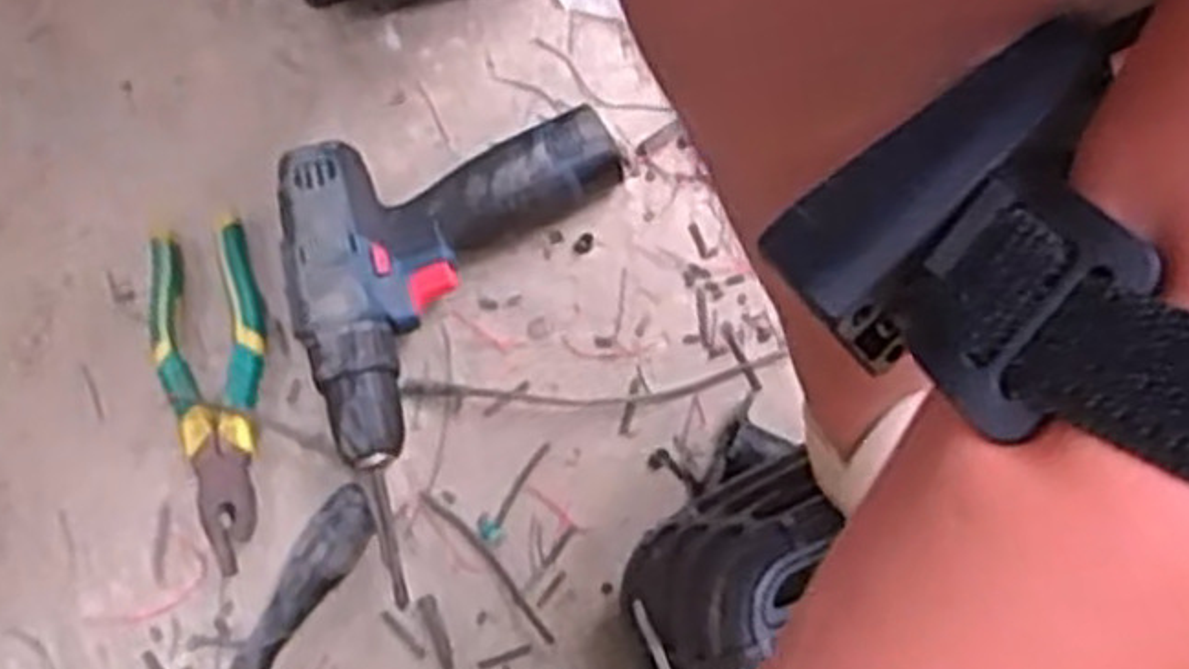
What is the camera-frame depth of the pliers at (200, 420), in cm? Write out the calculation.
Edges: (227, 219), (225, 577)
True size across the line of sight ≈ 19.5 cm
Size in the image = √((227 - 225)² + (577 - 219)²) = 358 px
Focal length ≈ 1360 px
Depth = focal length · true size / size in the image = 1360 · 19.5 / 358 = 74.1 cm
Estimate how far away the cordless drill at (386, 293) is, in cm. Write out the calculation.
Edges: (620, 148), (394, 596)
True size across the line of sight ≈ 27.3 cm
Size in the image = √((620 - 394)² + (596 - 148)²) = 502 px
Depth = focal length · true size / size in the image = 1360 · 27.3 / 502 = 74.0 cm
